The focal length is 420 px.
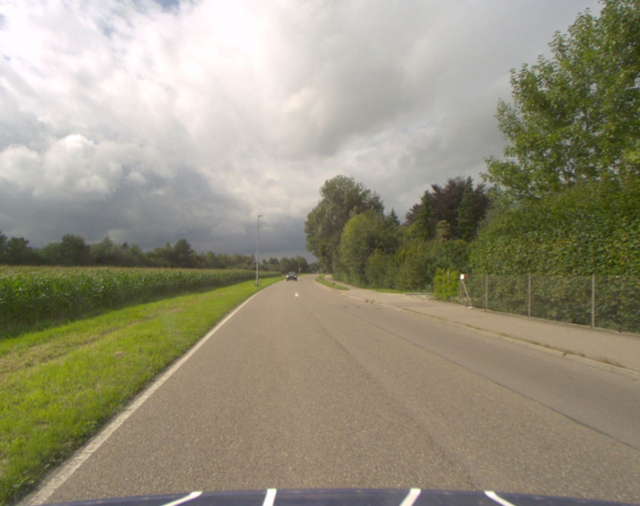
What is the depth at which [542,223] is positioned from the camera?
1270 cm

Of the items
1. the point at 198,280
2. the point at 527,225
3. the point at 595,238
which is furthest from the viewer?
the point at 198,280

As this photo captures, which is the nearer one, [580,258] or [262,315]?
[580,258]

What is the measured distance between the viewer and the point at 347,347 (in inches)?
363

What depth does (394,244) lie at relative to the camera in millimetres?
54589

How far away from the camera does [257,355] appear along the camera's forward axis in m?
8.36

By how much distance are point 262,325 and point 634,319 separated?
926 cm

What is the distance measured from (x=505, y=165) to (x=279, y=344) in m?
10.5

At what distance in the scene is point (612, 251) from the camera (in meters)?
10.4

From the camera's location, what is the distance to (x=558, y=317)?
488 inches

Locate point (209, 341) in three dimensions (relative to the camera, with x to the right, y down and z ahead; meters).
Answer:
(-2.81, 2.20, 10.21)

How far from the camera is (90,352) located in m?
8.79

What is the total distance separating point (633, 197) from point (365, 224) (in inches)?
1805

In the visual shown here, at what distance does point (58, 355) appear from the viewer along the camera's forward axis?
898cm

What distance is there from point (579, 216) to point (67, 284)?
1728cm

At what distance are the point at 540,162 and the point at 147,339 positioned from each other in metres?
12.7

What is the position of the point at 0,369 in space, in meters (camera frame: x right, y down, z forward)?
(-6.24, 2.25, 7.47)

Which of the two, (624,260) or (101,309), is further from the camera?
(101,309)

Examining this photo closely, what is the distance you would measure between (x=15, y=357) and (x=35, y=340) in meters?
1.95

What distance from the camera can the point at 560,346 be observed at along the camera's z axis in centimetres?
855

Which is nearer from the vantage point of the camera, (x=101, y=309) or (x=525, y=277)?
(x=525, y=277)

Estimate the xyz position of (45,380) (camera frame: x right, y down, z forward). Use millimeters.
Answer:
(-4479, 2051, 6307)

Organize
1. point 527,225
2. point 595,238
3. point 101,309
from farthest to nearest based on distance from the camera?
point 101,309 → point 527,225 → point 595,238
